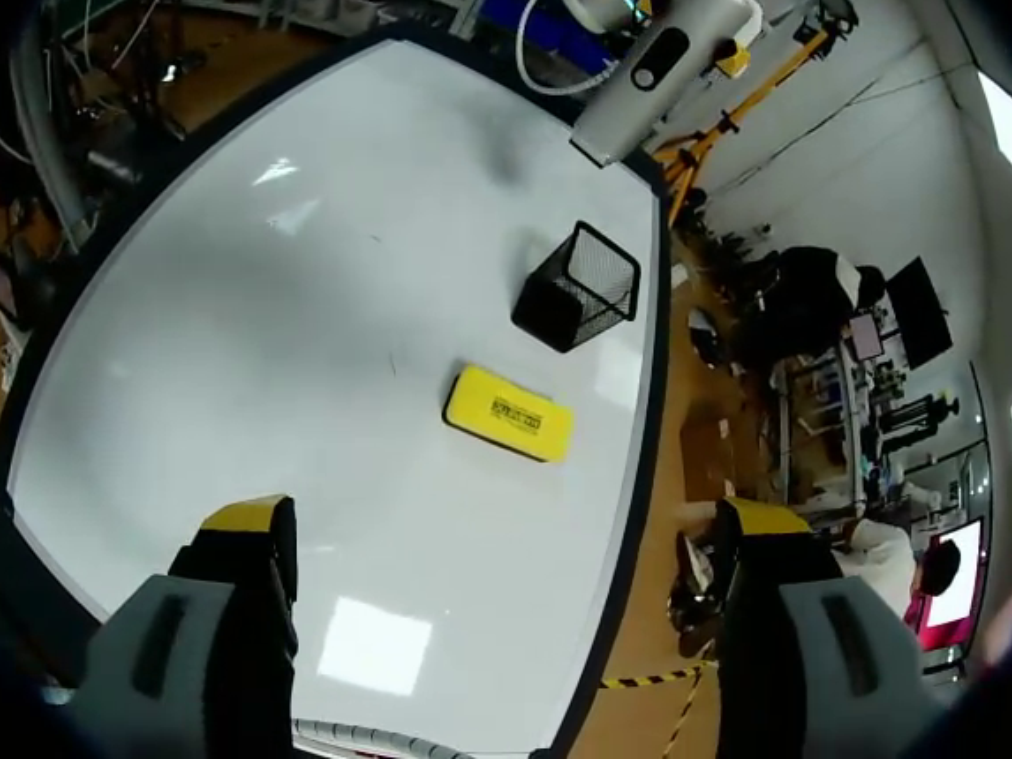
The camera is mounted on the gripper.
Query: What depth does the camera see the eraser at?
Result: 30.3cm.
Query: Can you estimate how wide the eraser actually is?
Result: 5.2cm.
